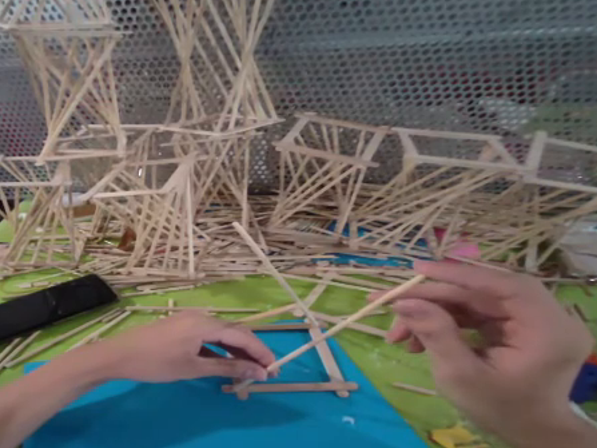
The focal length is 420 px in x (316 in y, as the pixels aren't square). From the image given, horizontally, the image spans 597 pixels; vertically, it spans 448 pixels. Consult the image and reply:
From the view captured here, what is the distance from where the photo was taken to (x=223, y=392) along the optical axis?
12.97 inches

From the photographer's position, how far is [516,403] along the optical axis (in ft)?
0.823

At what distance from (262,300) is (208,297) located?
0.060 metres

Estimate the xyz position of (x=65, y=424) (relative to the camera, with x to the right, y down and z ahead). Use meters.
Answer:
(-0.174, 0.206, 0.264)

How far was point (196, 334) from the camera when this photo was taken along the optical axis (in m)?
0.297

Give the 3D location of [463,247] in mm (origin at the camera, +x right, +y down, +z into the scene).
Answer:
(191, 47, 624)

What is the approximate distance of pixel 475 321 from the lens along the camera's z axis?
11.72 inches

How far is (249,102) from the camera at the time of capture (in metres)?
0.523

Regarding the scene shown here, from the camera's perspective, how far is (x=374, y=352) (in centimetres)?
41.3

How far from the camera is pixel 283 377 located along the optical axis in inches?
14.13

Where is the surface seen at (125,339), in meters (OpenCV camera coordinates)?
(-0.122, 0.109, 0.280)

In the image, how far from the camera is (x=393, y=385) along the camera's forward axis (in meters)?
0.379

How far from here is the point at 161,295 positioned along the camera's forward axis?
44.7 centimetres
